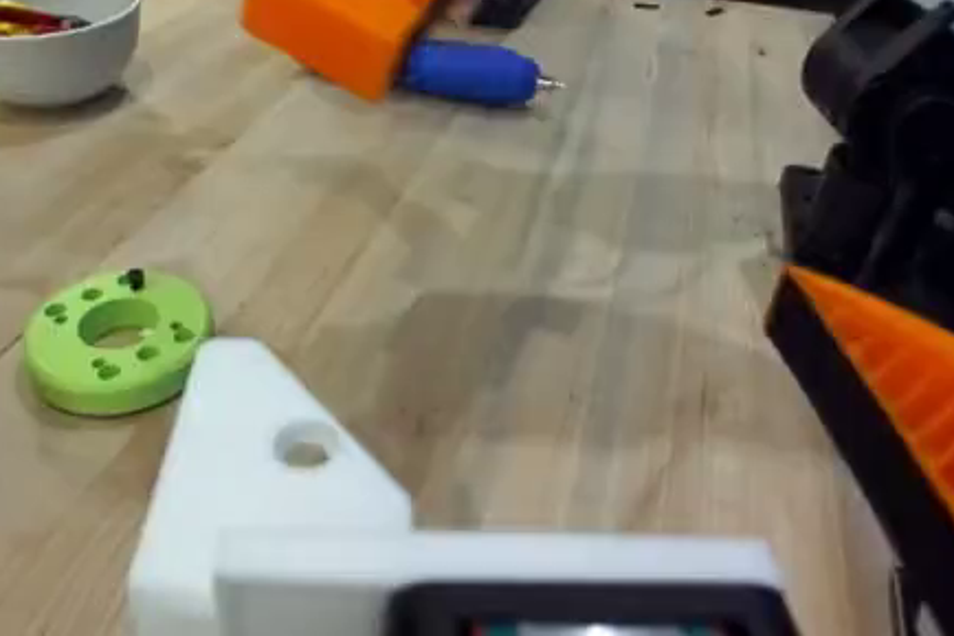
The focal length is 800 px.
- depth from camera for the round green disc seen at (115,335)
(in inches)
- approximately 16.1 in
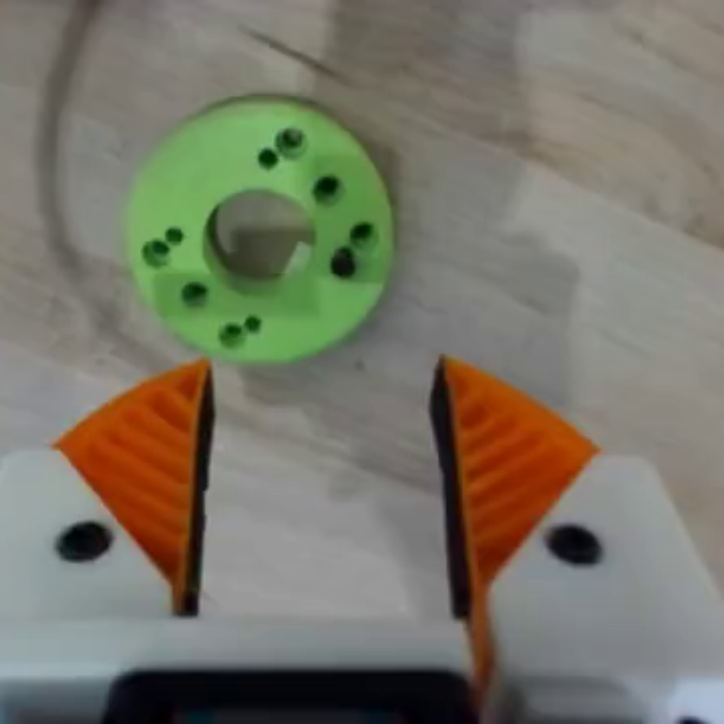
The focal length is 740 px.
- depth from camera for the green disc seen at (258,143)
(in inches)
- approximately 9.0 in
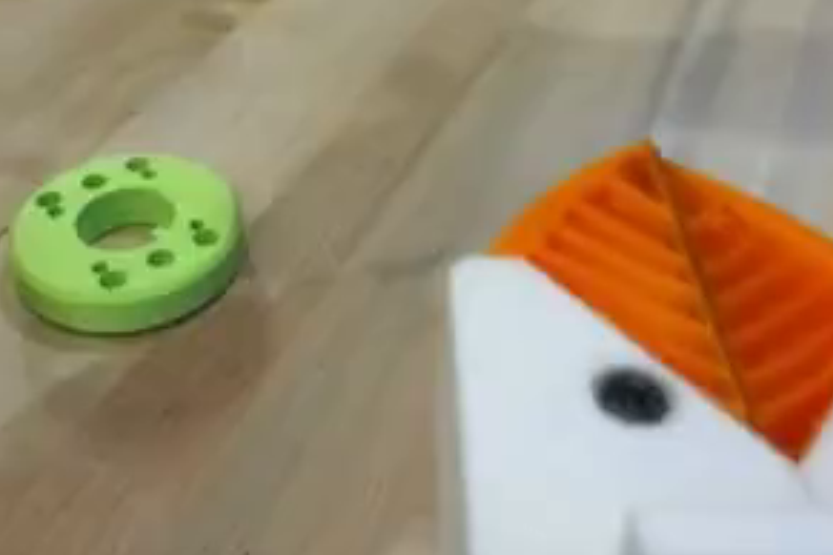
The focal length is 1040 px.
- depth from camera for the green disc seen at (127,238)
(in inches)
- approximately 16.6 in
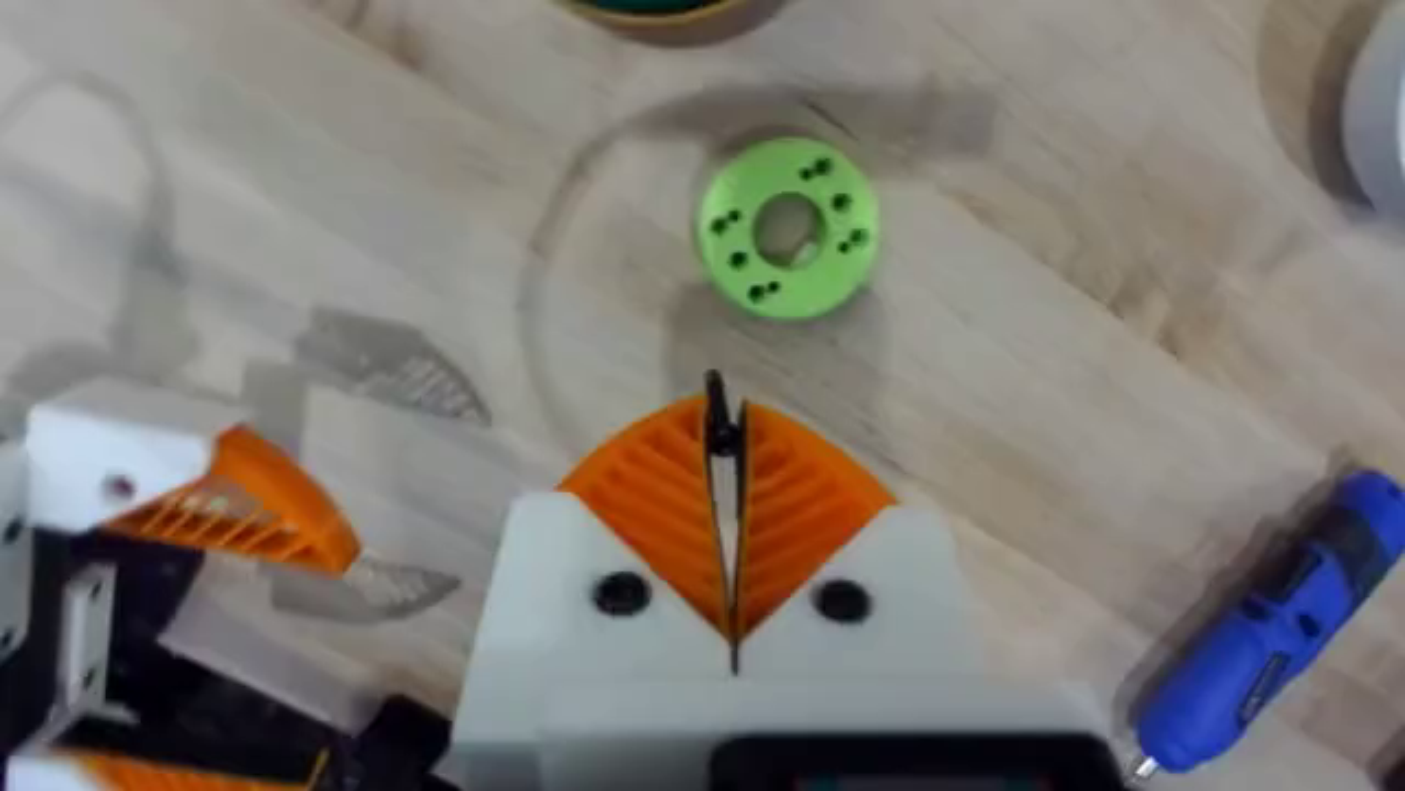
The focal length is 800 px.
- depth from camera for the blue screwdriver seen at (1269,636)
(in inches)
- approximately 17.6 in
